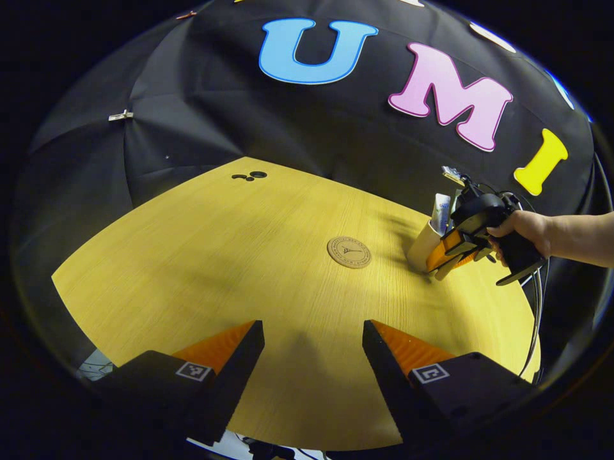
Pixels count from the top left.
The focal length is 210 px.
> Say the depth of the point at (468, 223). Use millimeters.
About 232 millimeters.
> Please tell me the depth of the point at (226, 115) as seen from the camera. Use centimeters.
About 54.5 centimeters.
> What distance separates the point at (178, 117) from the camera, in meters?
About 0.488 meters.
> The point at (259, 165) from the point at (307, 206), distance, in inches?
About 11.7 inches.
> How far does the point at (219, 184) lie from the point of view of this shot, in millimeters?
About 499 millimeters.
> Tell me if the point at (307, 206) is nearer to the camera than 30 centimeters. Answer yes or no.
No.
